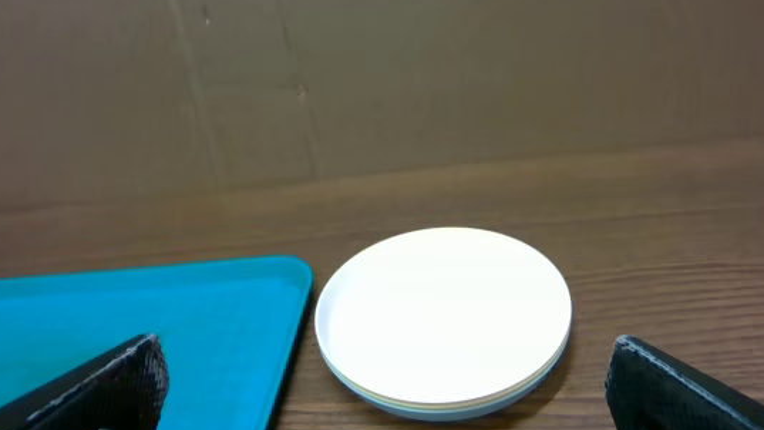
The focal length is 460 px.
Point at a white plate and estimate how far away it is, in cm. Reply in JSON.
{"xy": [443, 308], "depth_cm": 35.7}
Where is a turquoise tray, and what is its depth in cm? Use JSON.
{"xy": [23, 328], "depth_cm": 42.7}
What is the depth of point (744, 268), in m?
0.36
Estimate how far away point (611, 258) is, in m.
0.40
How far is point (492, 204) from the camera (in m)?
0.51
